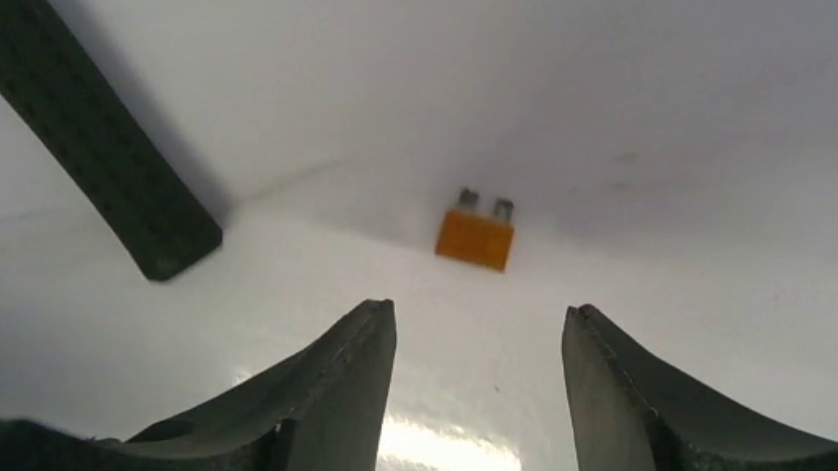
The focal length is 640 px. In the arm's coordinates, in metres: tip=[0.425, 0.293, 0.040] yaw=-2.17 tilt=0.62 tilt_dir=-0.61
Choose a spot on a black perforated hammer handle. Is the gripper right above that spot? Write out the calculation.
Black perforated hammer handle: at (21, 44)
Spot straight below the gripper: (468, 284)
Gap right in the image ≈ -0.098 m
Gap up in the image ≈ 0.062 m
Image right, in the arm's axes = (cos(yaw), sin(yaw)) = (cos(-2.17), sin(-2.17)) = (-0.564, -0.826)
Image up, in the arm's axes = (-sin(yaw), cos(yaw)) = (0.826, -0.564)
Move = gap right × image right + gap up × image up = -0.098 × (-0.564, -0.826) + 0.062 × (0.826, -0.564) = (0.106, 0.046) m
New position = tip + move = (0.425, 0.293) + (0.106, 0.046) = (0.531, 0.339) m
Length of the move = √(0.106² + 0.046²) = 0.116 m
Lined up (within 0.02 m)? 0.116 ≥ 0.02, so no
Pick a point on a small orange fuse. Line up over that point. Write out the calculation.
Small orange fuse: at (476, 239)
Spot straight below the gripper: (468, 284)
Gap right in the image ≈ 0.002 m
Gap up in the image ≈ 0.013 m
Image right, in the arm's axes = (cos(yaw), sin(yaw)) = (cos(-2.17), sin(-2.17)) = (-0.564, -0.826)
Image up, in the arm's axes = (-sin(yaw), cos(yaw)) = (0.826, -0.564)
Move = gap right × image right + gap up × image up = 0.002 × (-0.564, -0.826) + 0.013 × (0.826, -0.564) = (0.010, -0.009) m
New position = tip + move = (0.425, 0.293) + (0.010, -0.009) = (0.435, 0.284) m
Length of the move = √(0.010² + (-0.009)²) = 0.013 m
Lined up already (within 0.02 m)? 0.013 < 0.02, so yes
